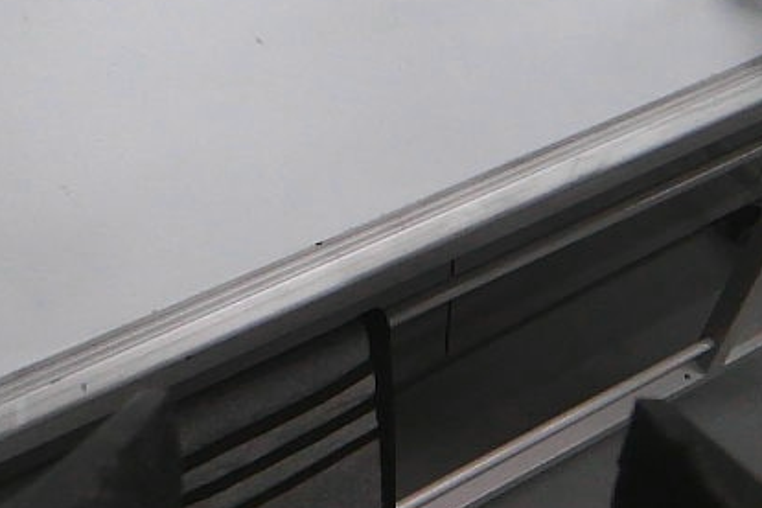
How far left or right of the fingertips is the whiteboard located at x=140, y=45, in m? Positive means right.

-0.078

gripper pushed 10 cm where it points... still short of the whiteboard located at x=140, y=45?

Yes.

